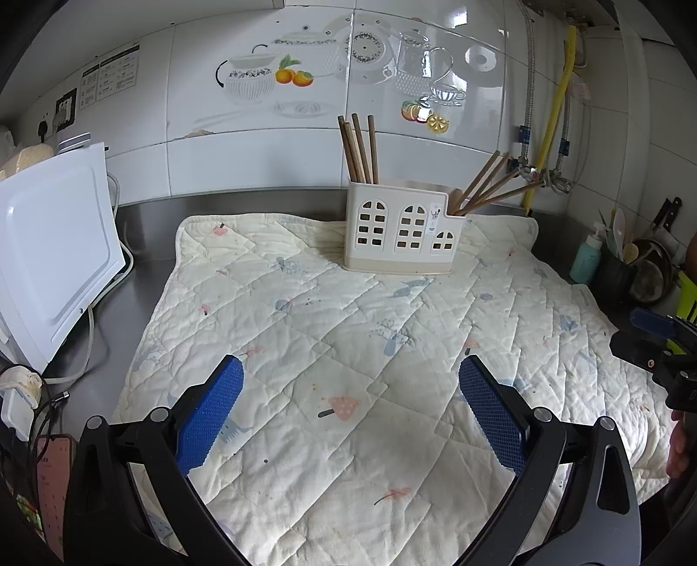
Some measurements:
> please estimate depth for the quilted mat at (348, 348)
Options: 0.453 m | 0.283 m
0.283 m
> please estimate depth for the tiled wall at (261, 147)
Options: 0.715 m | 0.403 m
0.403 m
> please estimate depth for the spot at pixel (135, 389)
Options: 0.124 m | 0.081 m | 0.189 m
0.189 m
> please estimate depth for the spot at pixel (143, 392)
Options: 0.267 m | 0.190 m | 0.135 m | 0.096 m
0.190 m
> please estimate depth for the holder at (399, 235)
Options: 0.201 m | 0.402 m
0.402 m
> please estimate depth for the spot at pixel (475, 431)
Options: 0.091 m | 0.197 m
0.197 m
